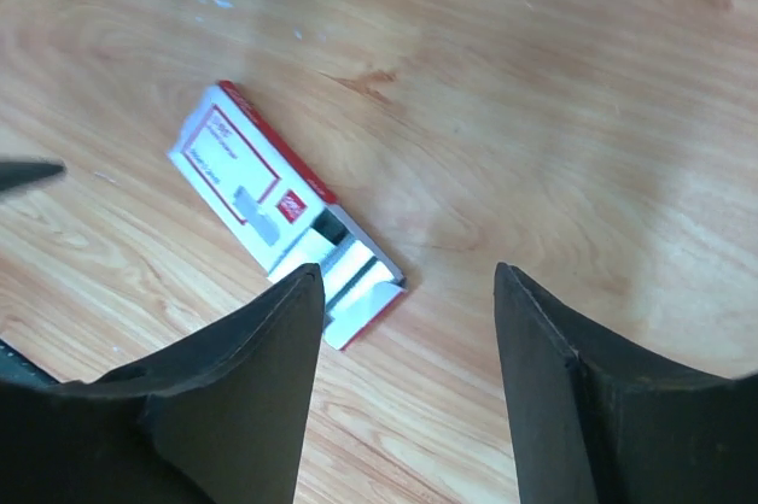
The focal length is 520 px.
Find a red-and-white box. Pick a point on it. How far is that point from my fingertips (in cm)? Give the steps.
Where the fingertips would meet: pixel (386, 279), depth ≈ 14.9 cm
Red-and-white box: pixel (268, 195), depth ≈ 19.8 cm
Forward = object depth − fingertip depth = 19.8 − 14.9 = 4.9 cm
Right of the fingertips ≈ -4.7 cm
Down from the fingertips ≈ -2.6 cm
Straight-line distance = √(forward² + right² + down²) = √(4.9² + (-4.7)² + (-2.6)²) = 7.3 cm
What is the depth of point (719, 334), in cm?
15.9
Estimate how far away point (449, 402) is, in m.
0.19
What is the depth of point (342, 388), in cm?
21.0
